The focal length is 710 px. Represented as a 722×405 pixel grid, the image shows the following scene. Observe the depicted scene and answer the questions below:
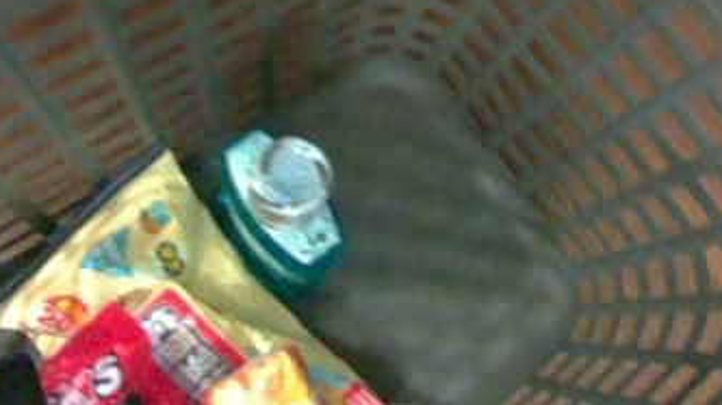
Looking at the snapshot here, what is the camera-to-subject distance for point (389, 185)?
464 millimetres

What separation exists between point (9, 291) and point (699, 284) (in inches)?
14.41

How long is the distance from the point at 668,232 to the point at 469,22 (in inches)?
6.33

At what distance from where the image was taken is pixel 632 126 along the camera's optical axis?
1.131 feet

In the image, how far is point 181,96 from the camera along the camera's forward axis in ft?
1.184

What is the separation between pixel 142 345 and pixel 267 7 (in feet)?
0.584

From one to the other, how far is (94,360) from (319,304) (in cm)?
13.6

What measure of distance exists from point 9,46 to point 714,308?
323 millimetres

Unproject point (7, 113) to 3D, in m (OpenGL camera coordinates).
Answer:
(-0.139, 0.035, -0.282)

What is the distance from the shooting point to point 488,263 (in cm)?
46.2

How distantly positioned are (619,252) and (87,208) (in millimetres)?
299

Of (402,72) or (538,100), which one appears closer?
(538,100)

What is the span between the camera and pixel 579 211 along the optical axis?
421mm

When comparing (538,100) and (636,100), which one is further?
(538,100)

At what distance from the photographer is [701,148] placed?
1.032ft

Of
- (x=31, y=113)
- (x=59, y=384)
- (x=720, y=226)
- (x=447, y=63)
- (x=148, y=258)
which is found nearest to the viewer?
(x=31, y=113)

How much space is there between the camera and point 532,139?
42.1 cm

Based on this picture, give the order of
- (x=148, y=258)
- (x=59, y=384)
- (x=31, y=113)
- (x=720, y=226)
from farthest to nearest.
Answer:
1. (x=148, y=258)
2. (x=59, y=384)
3. (x=720, y=226)
4. (x=31, y=113)

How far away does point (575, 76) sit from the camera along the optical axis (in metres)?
0.359

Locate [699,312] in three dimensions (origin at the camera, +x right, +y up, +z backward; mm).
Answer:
(167, -54, -343)

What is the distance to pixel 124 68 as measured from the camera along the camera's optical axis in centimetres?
30.5

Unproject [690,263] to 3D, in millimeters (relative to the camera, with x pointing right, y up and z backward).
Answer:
(167, -31, -352)

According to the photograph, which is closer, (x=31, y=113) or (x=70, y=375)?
(x=31, y=113)
